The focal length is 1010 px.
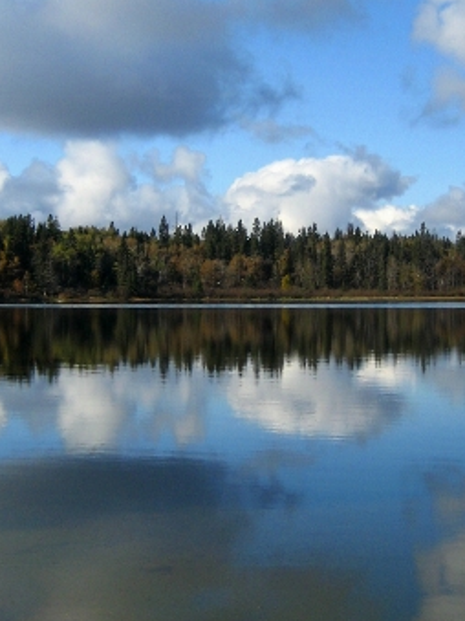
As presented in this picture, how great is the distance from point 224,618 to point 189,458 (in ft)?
28.9

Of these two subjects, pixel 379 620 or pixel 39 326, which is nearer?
pixel 379 620

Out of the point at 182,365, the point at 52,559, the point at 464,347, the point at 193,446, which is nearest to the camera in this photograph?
the point at 52,559

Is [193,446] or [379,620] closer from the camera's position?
[379,620]

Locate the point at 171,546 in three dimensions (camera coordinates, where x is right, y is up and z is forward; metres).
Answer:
(-0.80, -3.07, 13.40)

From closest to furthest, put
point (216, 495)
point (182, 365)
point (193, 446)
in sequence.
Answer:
point (216, 495) < point (193, 446) < point (182, 365)

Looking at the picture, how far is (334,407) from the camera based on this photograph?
2615cm

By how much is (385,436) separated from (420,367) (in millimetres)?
16339

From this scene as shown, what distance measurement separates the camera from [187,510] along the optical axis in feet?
50.2

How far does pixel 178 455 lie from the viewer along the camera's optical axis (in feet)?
65.1

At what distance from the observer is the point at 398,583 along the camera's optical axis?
1186 centimetres

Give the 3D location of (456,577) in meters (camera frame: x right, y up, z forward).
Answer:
(2.61, -3.10, 12.05)

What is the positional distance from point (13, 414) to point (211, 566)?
13.1m

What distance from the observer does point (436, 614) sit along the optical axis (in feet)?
35.5

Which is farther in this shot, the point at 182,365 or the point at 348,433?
the point at 182,365

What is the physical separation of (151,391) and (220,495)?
1341 cm

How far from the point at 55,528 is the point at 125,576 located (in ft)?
7.77

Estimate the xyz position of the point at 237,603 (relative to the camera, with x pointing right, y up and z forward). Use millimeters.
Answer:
(47, -3153, 11149)

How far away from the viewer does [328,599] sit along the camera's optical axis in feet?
37.0

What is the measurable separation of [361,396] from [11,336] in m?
35.0

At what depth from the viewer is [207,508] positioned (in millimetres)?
15405

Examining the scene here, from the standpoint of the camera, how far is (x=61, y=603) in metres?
11.1

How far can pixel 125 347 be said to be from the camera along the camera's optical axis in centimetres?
4837
